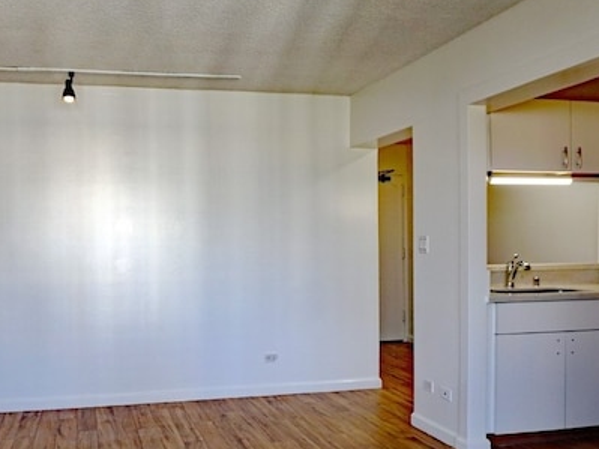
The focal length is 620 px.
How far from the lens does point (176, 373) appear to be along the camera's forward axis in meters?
4.84

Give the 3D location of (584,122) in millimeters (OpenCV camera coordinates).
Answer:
(1998, -713, 4638)

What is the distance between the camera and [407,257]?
7911 millimetres

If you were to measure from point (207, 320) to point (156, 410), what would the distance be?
819 millimetres

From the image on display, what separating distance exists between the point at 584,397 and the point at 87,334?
11.4ft

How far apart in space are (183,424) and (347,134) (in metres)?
2.76

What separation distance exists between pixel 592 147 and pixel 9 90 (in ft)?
14.0

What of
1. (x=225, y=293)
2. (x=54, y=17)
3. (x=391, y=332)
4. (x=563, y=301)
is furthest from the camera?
(x=391, y=332)

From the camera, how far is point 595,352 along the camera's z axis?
4028mm

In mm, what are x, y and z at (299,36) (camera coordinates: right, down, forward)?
(-8, -1117, 3760)

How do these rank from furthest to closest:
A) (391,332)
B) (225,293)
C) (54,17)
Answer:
(391,332), (225,293), (54,17)

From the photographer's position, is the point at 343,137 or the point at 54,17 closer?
the point at 54,17

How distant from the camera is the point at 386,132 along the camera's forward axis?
15.6 ft

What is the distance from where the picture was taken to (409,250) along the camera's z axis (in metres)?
7.93

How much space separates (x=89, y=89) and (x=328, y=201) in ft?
7.05

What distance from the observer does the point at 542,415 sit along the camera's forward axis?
391 cm

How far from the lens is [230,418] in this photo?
173 inches

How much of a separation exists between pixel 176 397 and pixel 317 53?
9.25ft

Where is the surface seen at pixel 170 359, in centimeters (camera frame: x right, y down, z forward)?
(-104, 109, 483)

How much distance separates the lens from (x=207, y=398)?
4895 millimetres

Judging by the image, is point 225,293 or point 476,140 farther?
point 225,293

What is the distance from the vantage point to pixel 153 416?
4380 mm

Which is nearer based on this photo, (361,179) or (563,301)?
(563,301)
